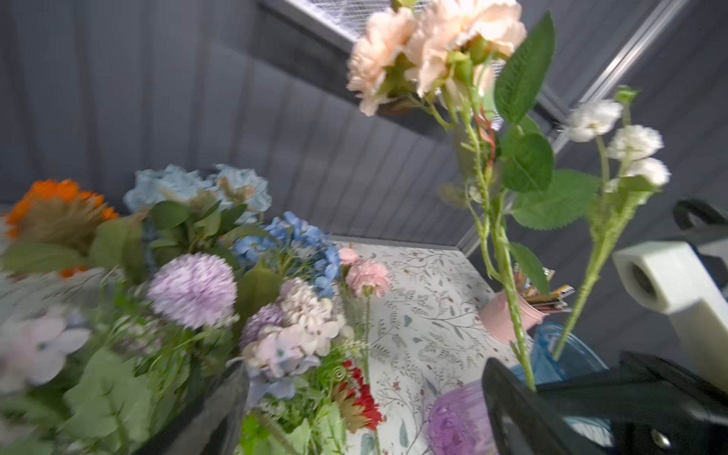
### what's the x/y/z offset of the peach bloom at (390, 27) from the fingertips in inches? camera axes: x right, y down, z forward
0.8, -7.8, 4.1

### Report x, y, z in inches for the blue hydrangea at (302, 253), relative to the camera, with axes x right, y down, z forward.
-4.1, 1.6, 16.6

